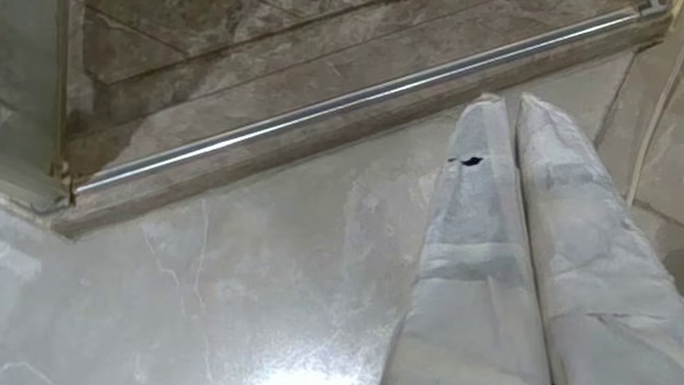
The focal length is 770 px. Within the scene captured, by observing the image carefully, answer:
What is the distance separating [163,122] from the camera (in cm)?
71.2

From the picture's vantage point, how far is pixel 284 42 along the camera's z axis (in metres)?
0.73

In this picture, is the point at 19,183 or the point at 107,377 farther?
the point at 107,377

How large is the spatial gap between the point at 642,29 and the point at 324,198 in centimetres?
32.6

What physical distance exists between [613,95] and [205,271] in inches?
15.71

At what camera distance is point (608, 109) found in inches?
27.14

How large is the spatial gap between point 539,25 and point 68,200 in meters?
0.43

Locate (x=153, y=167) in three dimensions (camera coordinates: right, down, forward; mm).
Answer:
(-158, -22, 693)

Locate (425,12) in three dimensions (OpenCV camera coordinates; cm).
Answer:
(7.9, -16.7, 71.7)

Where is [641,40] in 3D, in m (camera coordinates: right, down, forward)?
(0.278, -0.140, 0.688)

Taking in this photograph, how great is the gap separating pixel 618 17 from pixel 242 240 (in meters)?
0.39

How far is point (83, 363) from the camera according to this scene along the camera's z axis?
70.3 centimetres

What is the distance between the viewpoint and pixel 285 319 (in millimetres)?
685

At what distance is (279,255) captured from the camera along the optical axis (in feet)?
2.29

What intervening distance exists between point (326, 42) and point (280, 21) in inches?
1.93

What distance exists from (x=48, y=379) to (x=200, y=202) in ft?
0.63

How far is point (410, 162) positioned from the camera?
70.3 centimetres

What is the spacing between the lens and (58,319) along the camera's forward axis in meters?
0.72

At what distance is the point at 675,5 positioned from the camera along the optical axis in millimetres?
665
